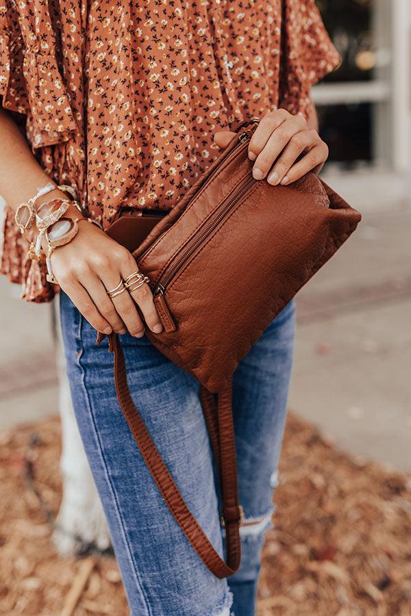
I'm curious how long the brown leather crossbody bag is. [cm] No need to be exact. 43 centimeters
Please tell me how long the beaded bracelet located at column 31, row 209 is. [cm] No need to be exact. 6 centimeters
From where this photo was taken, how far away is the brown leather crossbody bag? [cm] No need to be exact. 100 centimeters
